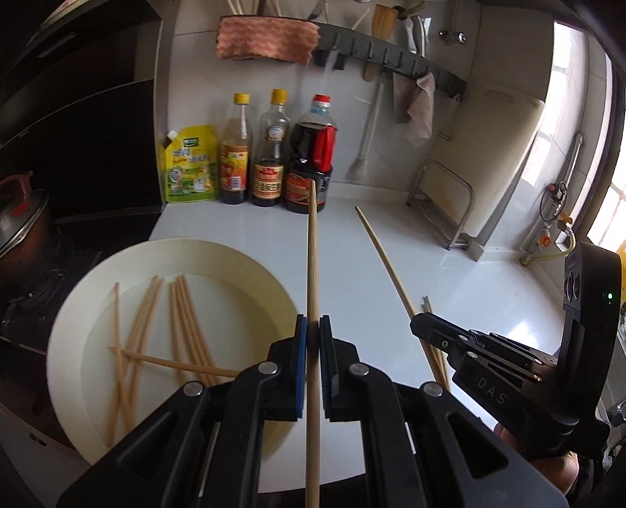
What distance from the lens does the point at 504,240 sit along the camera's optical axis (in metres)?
0.510

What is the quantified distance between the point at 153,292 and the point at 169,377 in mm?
121

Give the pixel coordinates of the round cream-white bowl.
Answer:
(250,254)

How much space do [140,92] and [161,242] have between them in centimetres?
32.1

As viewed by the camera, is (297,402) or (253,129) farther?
(253,129)

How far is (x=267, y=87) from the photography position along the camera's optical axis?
16.00 inches

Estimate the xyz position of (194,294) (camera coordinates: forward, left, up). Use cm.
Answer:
(28.2, 15.3, -4.1)

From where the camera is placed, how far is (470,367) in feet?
0.325

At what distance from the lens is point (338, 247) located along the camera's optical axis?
0.450 metres

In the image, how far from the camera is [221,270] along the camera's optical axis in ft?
0.979

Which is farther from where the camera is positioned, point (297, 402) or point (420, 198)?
point (420, 198)

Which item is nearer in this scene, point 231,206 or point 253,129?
point 253,129

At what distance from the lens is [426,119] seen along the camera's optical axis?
1.385 ft

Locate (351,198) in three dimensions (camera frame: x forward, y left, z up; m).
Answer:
(0.628, -0.106, 0.172)

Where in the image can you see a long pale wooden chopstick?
(312, 254)

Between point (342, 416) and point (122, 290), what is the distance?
326mm

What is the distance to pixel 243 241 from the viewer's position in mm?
419

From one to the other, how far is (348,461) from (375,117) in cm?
64.1

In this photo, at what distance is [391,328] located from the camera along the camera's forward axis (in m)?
0.329
